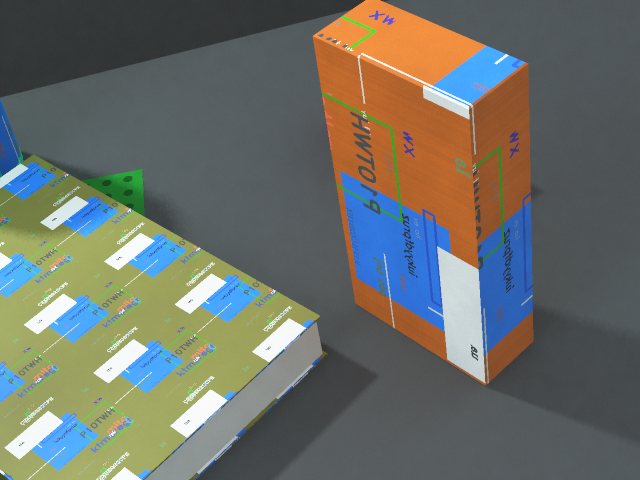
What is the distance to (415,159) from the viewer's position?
1.731ft

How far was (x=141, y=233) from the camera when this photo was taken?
66.5cm

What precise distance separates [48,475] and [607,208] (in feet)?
1.073

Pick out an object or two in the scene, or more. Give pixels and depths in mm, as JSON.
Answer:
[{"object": "box", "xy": [432, 182], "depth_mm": 528}]

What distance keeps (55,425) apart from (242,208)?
0.624ft

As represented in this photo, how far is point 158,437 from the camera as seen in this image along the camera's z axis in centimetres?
56.2

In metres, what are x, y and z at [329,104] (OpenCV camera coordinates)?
(0.004, -0.061, 0.553)

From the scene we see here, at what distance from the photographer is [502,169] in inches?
20.41

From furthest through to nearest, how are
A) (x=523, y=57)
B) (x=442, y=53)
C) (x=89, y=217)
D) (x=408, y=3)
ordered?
(x=408, y=3)
(x=523, y=57)
(x=89, y=217)
(x=442, y=53)

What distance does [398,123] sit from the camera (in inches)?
20.54

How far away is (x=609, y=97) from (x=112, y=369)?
345mm

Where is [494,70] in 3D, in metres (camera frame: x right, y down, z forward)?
(0.070, -0.068, 0.496)

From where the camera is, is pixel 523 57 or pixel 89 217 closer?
pixel 89 217

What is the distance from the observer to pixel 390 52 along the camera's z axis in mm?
514

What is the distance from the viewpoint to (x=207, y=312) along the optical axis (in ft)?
2.019

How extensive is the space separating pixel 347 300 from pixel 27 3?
59.7cm

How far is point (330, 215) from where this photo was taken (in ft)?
2.294

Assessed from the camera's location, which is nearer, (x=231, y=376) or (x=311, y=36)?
(x=231, y=376)
